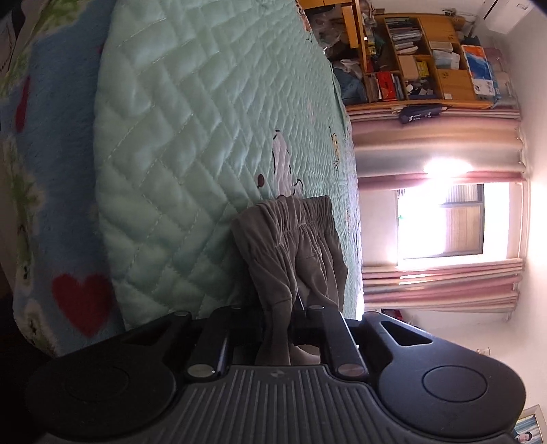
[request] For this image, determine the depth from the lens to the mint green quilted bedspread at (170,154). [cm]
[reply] 9cm
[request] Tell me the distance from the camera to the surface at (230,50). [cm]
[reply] 12cm
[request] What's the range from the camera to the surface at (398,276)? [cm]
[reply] 246cm
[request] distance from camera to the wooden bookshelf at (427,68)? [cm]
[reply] 164cm
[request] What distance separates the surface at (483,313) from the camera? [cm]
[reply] 223cm
